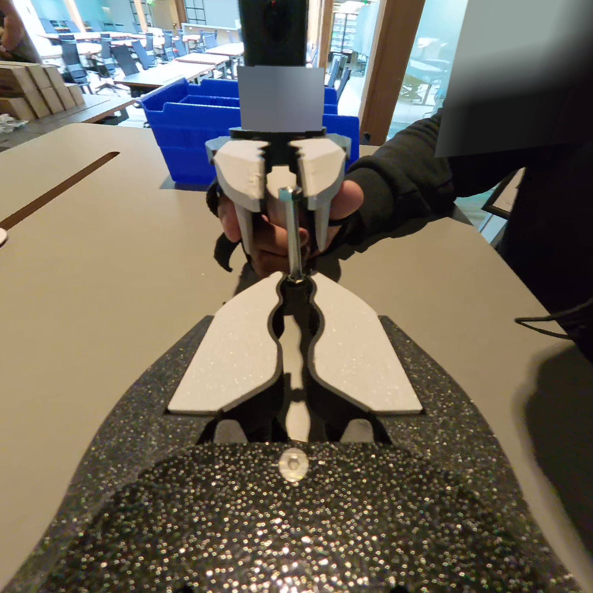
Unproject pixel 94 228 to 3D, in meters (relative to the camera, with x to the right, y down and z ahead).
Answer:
(-0.238, -0.081, 0.293)

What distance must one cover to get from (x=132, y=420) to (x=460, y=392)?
8.7cm

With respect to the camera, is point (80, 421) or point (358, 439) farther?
point (80, 421)

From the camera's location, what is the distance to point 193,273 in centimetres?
25.4

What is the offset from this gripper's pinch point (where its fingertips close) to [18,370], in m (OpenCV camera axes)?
(-0.195, 0.062, 0.030)

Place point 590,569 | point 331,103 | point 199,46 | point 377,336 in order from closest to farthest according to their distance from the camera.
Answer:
point 377,336
point 590,569
point 331,103
point 199,46

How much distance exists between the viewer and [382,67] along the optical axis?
4.350ft

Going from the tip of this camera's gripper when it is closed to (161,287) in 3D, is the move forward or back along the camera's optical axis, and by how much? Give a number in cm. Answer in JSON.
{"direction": "forward", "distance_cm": 9.3}

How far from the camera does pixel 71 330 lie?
0.199m

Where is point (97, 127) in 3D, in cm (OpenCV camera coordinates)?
(-43.3, -36.6, 54.0)

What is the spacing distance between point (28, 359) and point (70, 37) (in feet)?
22.511

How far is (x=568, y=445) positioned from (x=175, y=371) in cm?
24.6

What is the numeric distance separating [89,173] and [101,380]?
15.09 inches

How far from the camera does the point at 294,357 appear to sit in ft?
0.643

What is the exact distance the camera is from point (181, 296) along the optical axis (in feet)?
0.759

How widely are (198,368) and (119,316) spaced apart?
18.2 centimetres

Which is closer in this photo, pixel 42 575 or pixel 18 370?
pixel 42 575

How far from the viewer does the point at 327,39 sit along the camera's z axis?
4396mm

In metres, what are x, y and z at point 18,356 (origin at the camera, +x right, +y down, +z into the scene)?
(-0.203, 0.044, 0.182)

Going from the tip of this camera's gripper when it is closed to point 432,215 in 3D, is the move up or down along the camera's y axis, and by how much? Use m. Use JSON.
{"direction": "up", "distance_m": 0.111}

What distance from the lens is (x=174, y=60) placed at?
13.242 feet

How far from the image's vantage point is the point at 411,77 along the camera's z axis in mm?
3339

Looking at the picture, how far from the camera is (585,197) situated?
218 millimetres

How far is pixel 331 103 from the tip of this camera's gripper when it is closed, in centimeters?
48.4

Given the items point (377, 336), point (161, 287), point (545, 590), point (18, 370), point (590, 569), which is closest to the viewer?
point (545, 590)

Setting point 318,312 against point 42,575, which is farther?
point 318,312

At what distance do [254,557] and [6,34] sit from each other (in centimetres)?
379.6
